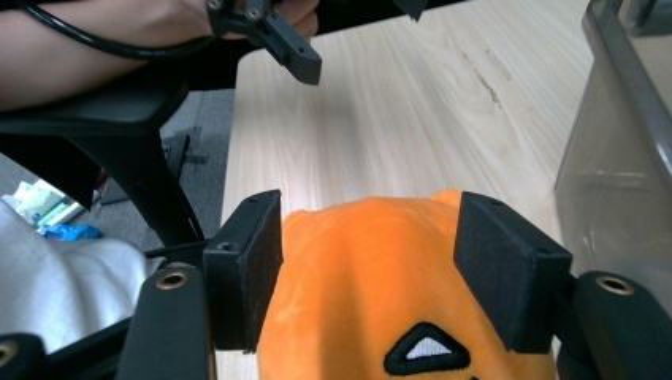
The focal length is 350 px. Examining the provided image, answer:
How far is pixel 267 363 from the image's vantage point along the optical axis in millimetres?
140

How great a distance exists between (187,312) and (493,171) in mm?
268

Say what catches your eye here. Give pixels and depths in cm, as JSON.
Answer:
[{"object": "toy", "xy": [381, 285], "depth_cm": 12.6}]

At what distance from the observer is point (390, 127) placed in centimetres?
32.7

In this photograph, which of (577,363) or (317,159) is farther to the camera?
(317,159)

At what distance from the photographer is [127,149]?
1.311ft

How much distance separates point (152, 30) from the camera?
313 millimetres

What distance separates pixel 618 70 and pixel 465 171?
0.481 feet

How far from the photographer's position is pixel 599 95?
17.7 cm

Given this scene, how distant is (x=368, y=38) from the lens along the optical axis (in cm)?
43.2

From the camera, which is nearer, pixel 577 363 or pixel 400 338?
pixel 577 363

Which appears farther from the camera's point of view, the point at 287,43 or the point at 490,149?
the point at 490,149

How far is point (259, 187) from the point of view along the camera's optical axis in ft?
1.016

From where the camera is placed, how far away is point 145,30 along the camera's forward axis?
313 mm

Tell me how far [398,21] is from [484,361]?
1.431 ft

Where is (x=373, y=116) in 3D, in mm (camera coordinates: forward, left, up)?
(341, -38, 74)

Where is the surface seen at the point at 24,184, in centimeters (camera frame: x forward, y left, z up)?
(134.4, 122.3, 2.7)

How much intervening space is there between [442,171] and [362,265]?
6.87 inches
